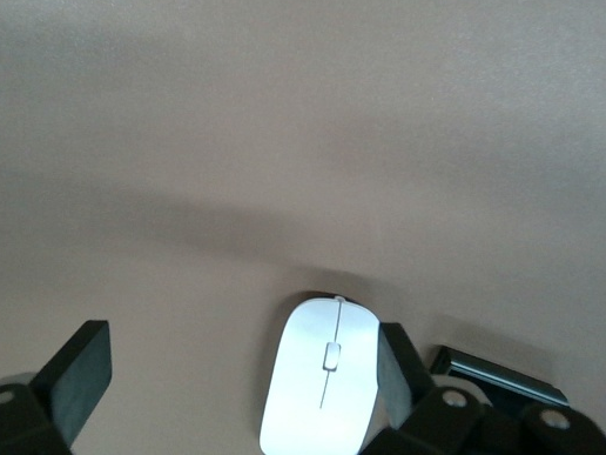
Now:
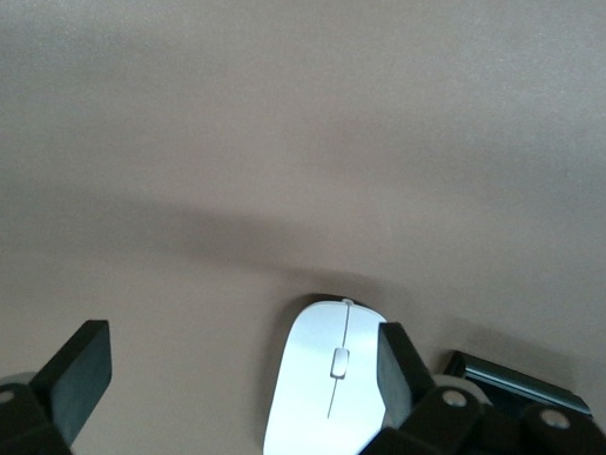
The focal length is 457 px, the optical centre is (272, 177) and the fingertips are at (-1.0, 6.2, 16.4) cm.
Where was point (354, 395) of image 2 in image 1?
[345, 387]
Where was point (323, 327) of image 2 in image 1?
[316, 322]
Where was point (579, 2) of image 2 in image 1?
[556, 19]
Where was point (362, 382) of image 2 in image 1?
[353, 375]
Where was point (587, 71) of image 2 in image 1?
[564, 82]
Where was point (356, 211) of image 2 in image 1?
[347, 212]
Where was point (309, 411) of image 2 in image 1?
[303, 402]
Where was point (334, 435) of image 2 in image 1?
[326, 426]
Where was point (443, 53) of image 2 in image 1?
[429, 65]
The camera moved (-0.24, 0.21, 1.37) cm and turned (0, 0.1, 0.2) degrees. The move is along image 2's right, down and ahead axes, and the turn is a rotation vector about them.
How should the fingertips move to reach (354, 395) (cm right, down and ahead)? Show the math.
Same point in image 1: (345, 387)
Lens distortion: small
Corrected for the turn = (345, 387) rotated by (0, -0.1, -0.2) degrees = (345, 387)
Shift in x = 345 − 354 = -9 px, too small to triangulate
Estimated depth ≈ 22.4 cm
Right of the camera = (x − centre x) × depth / focal length = (354 − 272) × 22.4 / 457 = 4.0 cm
Down from the camera = (y − centre y) × depth / focal length = (395 − 177) × 22.4 / 457 = 10.7 cm
Offset = (right, down, depth) − fingertips = (4.0, 10.7, 22.4) − (-1.0, 6.2, 16.4) = (5.0, 4.5, 6.0) cm
Is that point where the fingertips would close? no
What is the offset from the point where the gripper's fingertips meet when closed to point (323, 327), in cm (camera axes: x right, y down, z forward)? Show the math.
Same point in image 1: (316, 322)
Lens distortion: small
Corrected for the turn = (316, 322) rotated by (0, -0.1, -0.2) degrees = (316, 322)
Shift in x = 316 − 323 = -7 px, too small to triangulate
Estimated depth ≈ 22.4 cm
Right of the camera = (x − centre x) × depth / focal length = (323 − 272) × 22.4 / 457 = 2.5 cm
Down from the camera = (y − centre y) × depth / focal length = (327 − 177) × 22.4 / 457 = 7.4 cm
Offset = (right, down, depth) − fingertips = (2.5, 7.4, 22.4) − (-1.0, 6.2, 16.4) = (3.5, 1.2, 6.0) cm
Is that point where the fingertips would close? no
